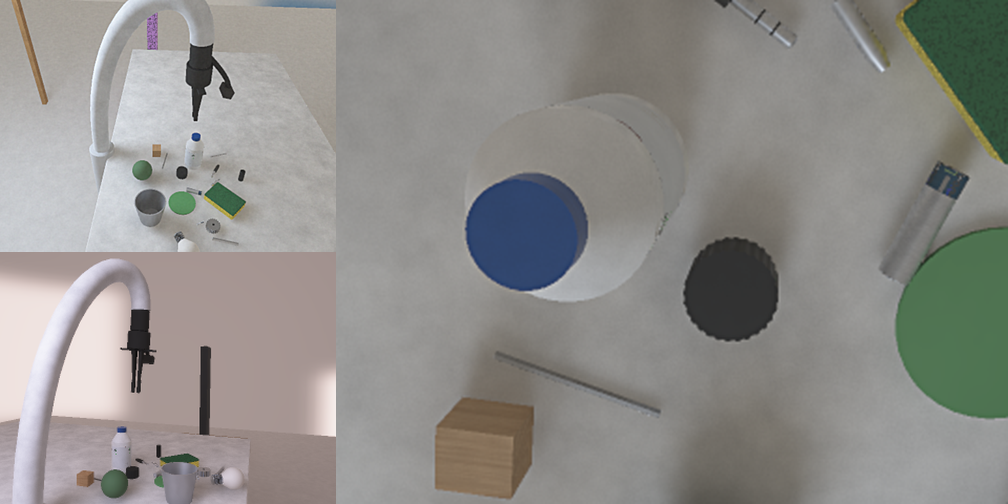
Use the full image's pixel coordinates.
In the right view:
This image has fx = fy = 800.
How far off is the spot at <619, 209> from whoever took this picture (inches)?
It's about 9.3 inches away.
depth check: the battery at <922, 223> beyond the bottle at <573, 195>? Return a boolean.
True
Not the pixel distance, the real one: how far is the battery at <922, 223> from the cap at <732, 290> (inches)?
~3.2 inches
Please verify whether the lens is less than 8 inches from the coaster at <999, 322>. Return a boolean.
False
how far away is the cap at <732, 290> from the camera in this shot
I need it in inches.
Close to 12.7 inches.
Estimate the distance that separates the coaster at <999, 322> and the bottle at <573, 195>. I need it in inches.
About 8.1 inches.
How far from the spot at <762, 469> is the spot at <611, 495> (inches)?
Straight line: 2.9 inches.
Find the depth of the spot at <775, 94>. I need it in inches.
The camera is 12.8 inches from the spot at <775, 94>.
